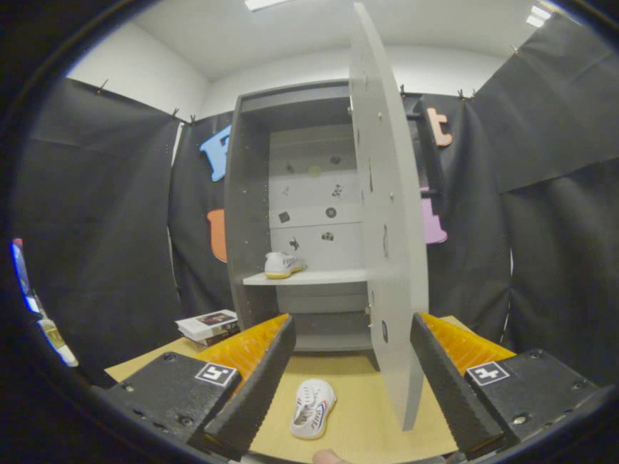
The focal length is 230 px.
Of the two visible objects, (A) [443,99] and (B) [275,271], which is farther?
(A) [443,99]

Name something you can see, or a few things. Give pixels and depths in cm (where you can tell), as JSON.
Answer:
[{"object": "shoe cabinet", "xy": [249, 202], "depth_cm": 69.1}, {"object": "table", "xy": [378, 423]}, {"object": "cabinet shelf", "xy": [321, 277], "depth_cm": 55.7}]

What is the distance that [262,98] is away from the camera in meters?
0.587

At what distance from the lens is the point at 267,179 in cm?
81.3

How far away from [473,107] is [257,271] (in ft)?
4.572

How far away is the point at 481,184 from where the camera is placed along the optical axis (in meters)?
0.830

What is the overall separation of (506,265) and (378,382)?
0.858 m

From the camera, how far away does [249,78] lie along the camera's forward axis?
1.540 meters

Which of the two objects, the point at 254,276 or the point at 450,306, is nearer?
the point at 254,276

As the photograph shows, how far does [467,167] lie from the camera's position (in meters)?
0.874

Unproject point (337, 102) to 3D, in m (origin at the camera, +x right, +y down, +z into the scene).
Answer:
(0.066, -0.438, 0.572)

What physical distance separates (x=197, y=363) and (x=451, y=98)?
147.5 cm

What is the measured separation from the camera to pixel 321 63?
1.372 m

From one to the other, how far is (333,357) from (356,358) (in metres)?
0.072

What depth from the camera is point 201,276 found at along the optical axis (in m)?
1.060

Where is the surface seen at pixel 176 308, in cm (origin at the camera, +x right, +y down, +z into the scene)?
(-74.7, 47.0, 102.8)

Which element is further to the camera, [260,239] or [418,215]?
[260,239]

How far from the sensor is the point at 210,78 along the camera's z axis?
163.0 cm
